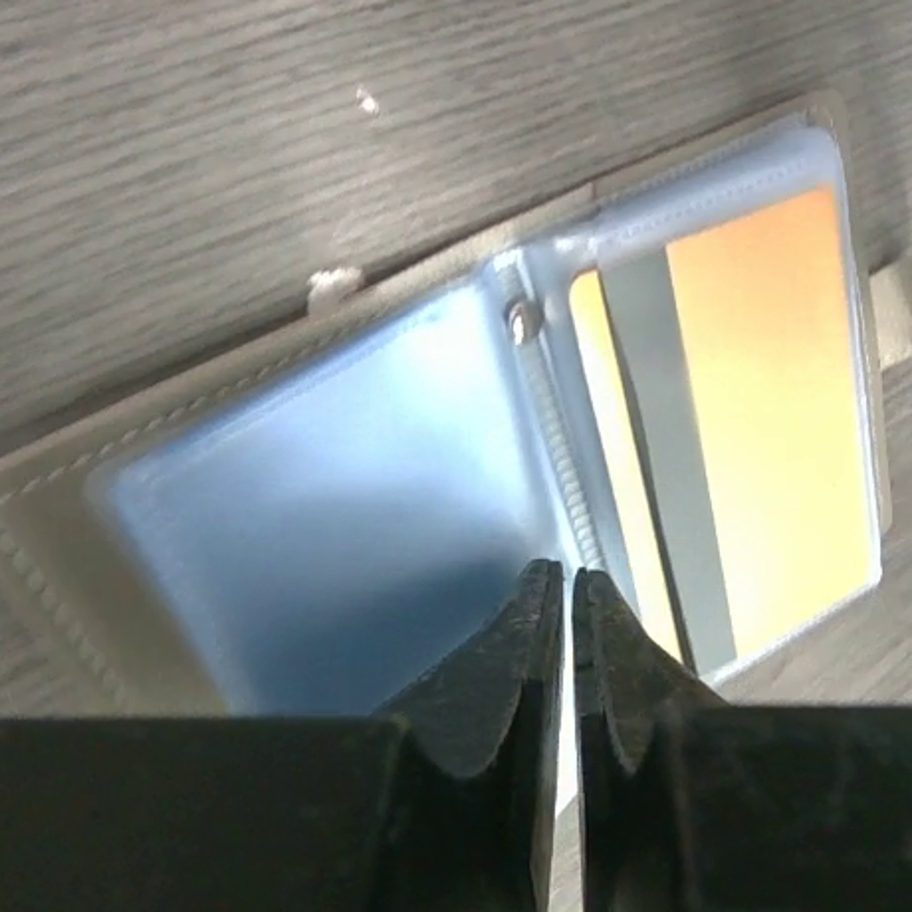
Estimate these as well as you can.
Fingertips to the thin tan-gold credit card near (716, 318): how far?
Options: 5.2 centimetres | 9.6 centimetres
5.2 centimetres
